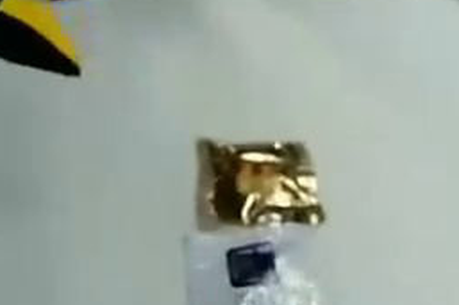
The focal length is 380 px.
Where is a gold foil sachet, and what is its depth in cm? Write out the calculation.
Pixel: (254, 184)
Endpoints: (199, 183), (317, 183)
Span in the image = 317 − 199 = 118 px
True span ≈ 6.5 cm
Depth = focal length × true span / span in the image = 380 × 6.5 / 118 = 20.9 cm
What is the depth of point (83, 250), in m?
0.166
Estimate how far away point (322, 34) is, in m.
0.350
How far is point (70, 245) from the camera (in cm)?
16.7
